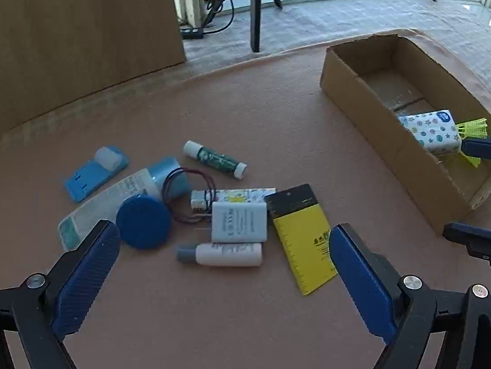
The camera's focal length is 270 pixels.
If I poke the blue round lid on its left side, will it slide toward the centre of the photo? -> yes
In pixel coordinates, is x of the blue round lid minus x of the white charger negative or positive? -> negative
Looking at a transparency of this image from its reverse side, is the cardboard box @ (382, 76) to the left or right? -> left
